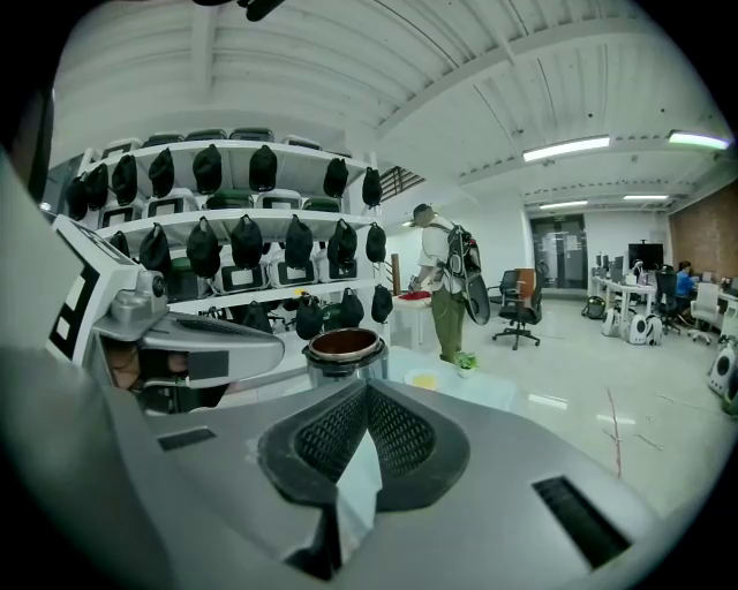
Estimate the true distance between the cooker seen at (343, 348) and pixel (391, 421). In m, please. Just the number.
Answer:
0.567
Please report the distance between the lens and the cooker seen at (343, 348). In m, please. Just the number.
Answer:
0.625
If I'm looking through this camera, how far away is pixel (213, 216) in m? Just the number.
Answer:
0.633
